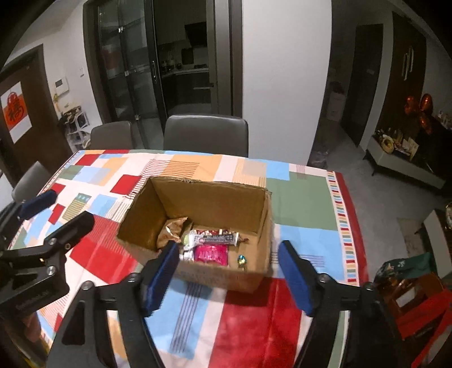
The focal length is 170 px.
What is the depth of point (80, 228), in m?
0.098
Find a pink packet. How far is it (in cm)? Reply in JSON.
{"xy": [210, 254], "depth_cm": 33.7}
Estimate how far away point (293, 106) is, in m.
1.092
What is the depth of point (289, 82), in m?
0.969
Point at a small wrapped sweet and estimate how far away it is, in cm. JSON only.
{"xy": [242, 260], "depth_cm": 33.8}
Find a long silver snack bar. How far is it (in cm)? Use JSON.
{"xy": [213, 239], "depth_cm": 35.4}
